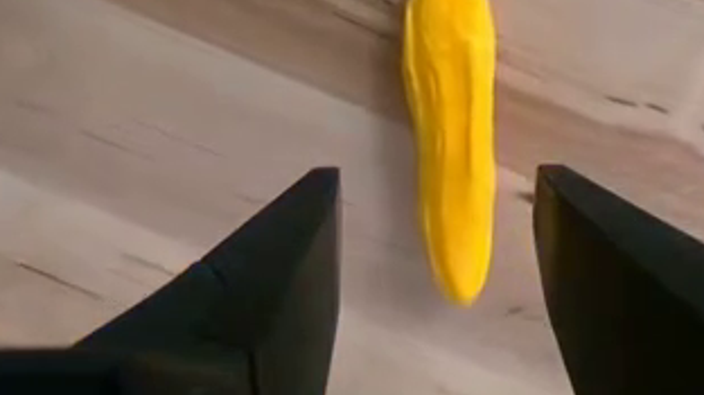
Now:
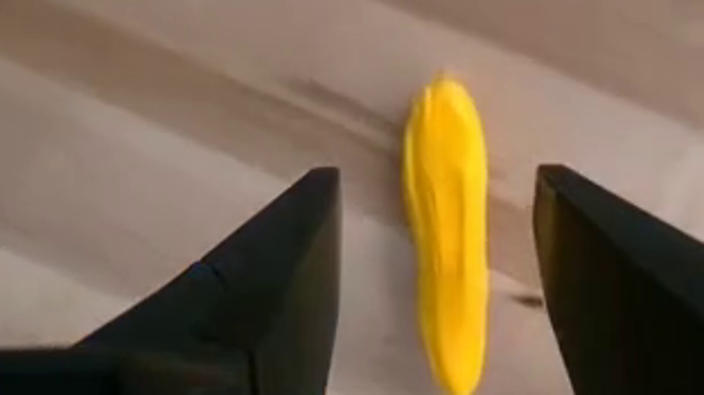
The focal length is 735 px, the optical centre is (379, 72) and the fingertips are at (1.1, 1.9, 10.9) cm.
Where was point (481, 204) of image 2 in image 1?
[489, 89]
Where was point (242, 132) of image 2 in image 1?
[226, 17]
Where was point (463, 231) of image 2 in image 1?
[470, 117]
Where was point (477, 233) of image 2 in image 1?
[484, 121]
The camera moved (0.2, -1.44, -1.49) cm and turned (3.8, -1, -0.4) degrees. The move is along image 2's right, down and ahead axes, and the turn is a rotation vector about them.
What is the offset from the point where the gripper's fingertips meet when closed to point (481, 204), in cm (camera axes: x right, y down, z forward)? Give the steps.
Match in image 1: (489, 89)
Lens distortion: small
Corrected for the turn = (489, 89) rotated by (-3.8, 1, 0.4) degrees = (502, 139)
Shift in y = 139 − 204 = -65 px
Pixels from centre = 139 − 72 = 67 px
Depth = (focal length × move down − pixels from centre × move ahead) ÷ shift = (735 × (-1.44) − 67 × (-1.49)) ÷ (-65) = (-1058.4 − (-99.83)) ÷ (-65) = -958.57 ÷ (-65) = 14.7 cm
Right of the camera = (x − centre x) × depth ÷ focal length = (481 − 379) × 14.7 ÷ 735 = 2.0 cm
Down from the camera = (y − centre y) × depth ÷ focal length = (204 − 72) × 14.7 ÷ 735 = 2.6 cm
From the fingertips = (right, down, depth) − fingertips = (2.0, 2.6, 14.7) − (1.1, 1.9, 10.9) = (0.9, 0.7, 3.8) cm
Would closing now pinch that exact spot? no
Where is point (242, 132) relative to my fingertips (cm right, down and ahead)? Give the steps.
Match in image 1: (226, 17)
Lens distortion: small
Corrected for the turn = (226, 17) rotated by (-3.8, 1, 0.4) degrees = (240, 65)
Shift in y = 65 − 132 = -67 px
Pixels from centre = 65 − 72 = -7 px
Depth = (focal length × move down − pixels from centre × move ahead) ÷ shift = (735 × (-1.44) − (-7) × (-1.49)) ÷ (-67) = (-1058.4 − 10.43) ÷ (-67) = -1068.83 ÷ (-67) = 16.0 cm
Right of the camera = (x − centre x) × depth ÷ focal length = (242 − 379) × 16.0 ÷ 735 = -3.0 cm
Down from the camera = (y − centre y) × depth ÷ focal length = (132 − 72) × 16.0 ÷ 735 = 1.3 cm
From the fingertips = (right, down, depth) − fingertips = (-3.0, 1.3, 16.0) − (1.1, 1.9, 10.9) = (-4.1, -0.6, 5.1) cm
Would closing now pinch that exact spot? no
